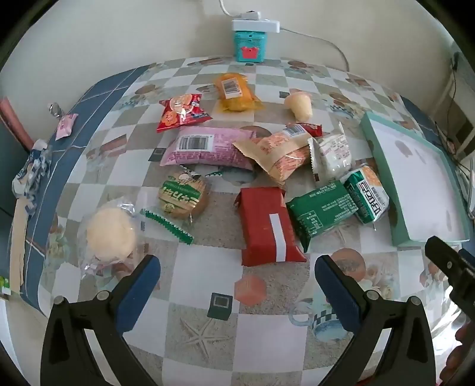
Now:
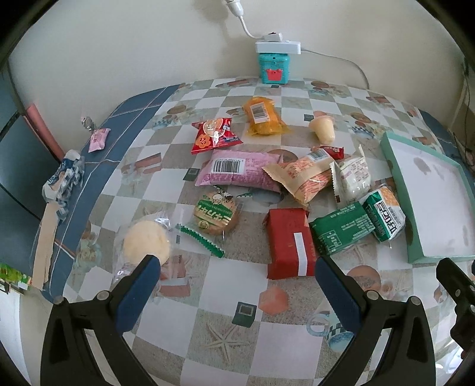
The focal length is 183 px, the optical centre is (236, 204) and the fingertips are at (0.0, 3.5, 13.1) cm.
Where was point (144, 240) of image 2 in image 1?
[106, 229]
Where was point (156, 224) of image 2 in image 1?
[119, 210]
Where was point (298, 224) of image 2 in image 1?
[274, 205]
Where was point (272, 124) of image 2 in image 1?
[244, 99]
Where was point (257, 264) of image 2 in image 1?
[230, 250]
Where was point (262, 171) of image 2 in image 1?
[233, 147]
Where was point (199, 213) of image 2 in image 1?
[164, 196]
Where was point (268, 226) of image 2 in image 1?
[241, 207]
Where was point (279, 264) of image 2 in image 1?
[254, 249]
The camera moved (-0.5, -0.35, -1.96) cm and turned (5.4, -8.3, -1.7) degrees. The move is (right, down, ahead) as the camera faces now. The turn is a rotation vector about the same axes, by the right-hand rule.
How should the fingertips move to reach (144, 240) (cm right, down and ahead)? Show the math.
Match in image 1: (106, 229)
Lens distortion: too large to triangulate
Depth ≈ 17.5 cm
Right of the camera ≈ -9.9 cm
Down from the camera ≈ 3.9 cm
Offset = (right, down, depth) − fingertips = (-9.9, 3.9, 17.5) − (0.0, 3.5, 13.1) = (-9.9, 0.4, 4.4) cm
Between the fingers? no
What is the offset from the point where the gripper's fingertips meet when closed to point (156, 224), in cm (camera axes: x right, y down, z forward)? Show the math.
Match in image 1: (119, 210)
Lens distortion: too large to triangulate
Depth ≈ 19.4 cm
Right of the camera ≈ -9.2 cm
Down from the camera ≈ 2.3 cm
Offset = (right, down, depth) − fingertips = (-9.2, 2.3, 19.4) − (0.0, 3.5, 13.1) = (-9.2, -1.2, 6.3) cm
Between the fingers? no
